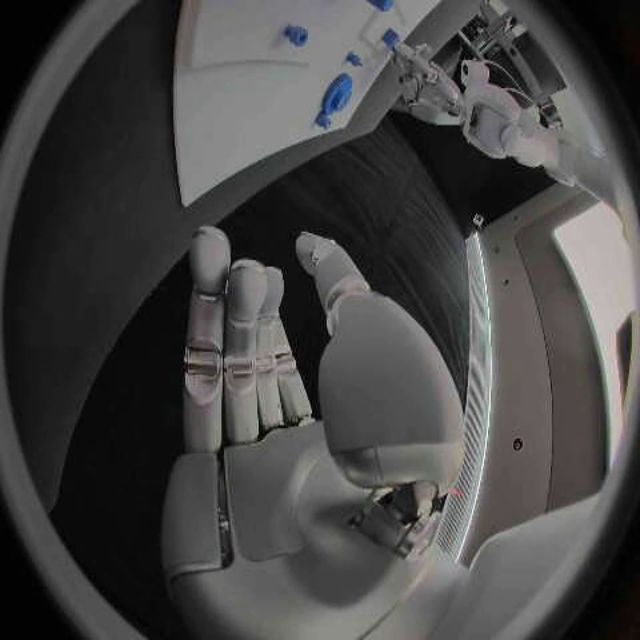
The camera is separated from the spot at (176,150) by 92 millimeters.
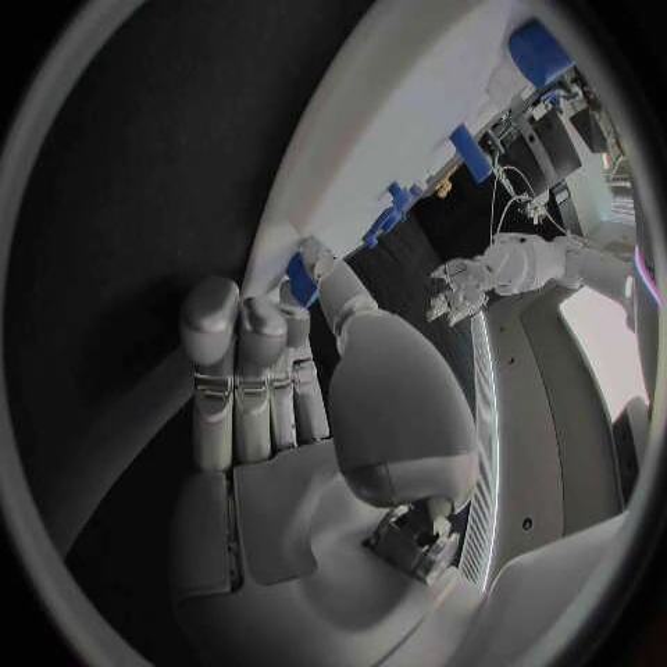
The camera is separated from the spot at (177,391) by 129 millimeters.
